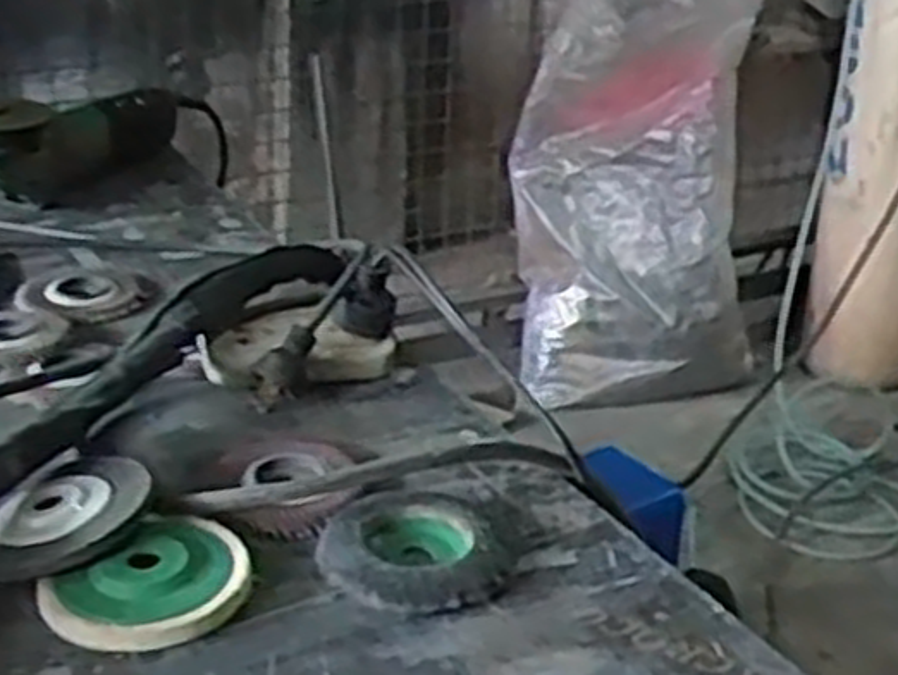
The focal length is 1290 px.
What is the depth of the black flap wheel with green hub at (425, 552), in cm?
62.0
